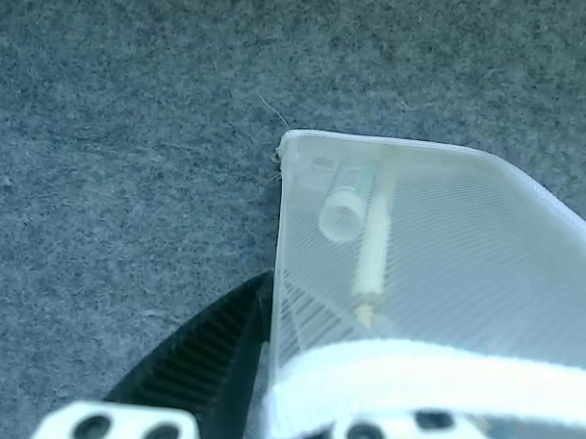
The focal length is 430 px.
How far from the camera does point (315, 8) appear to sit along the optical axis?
9.49 inches

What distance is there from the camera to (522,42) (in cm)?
24.2

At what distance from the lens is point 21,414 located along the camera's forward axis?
0.256 metres

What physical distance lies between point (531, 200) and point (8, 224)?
294 millimetres

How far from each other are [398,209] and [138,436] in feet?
0.600

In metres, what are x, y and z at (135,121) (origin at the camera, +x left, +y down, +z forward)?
(0.089, -0.055, 0.245)

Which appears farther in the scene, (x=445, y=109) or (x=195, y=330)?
(x=445, y=109)

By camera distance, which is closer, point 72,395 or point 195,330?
point 195,330

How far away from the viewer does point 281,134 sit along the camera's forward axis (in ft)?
0.804

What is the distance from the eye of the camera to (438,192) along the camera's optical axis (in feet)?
0.754

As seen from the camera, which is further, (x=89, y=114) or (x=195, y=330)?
(x=89, y=114)

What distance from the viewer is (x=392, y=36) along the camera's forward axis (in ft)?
0.794

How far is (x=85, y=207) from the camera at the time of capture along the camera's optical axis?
248mm

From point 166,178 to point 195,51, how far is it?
0.072m

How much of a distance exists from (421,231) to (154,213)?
148mm

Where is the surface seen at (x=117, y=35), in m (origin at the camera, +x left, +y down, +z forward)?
(0.097, -0.103, 0.242)

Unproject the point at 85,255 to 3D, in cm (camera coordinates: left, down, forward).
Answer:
(12.0, 2.1, 24.9)

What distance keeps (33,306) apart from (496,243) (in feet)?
0.852

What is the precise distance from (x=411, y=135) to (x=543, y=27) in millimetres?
92

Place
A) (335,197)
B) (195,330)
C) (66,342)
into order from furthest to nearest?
(66,342) > (335,197) > (195,330)

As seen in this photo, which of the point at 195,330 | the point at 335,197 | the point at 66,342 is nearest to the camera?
the point at 195,330

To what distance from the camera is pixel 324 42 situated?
0.795 ft

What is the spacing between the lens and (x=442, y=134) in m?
0.245
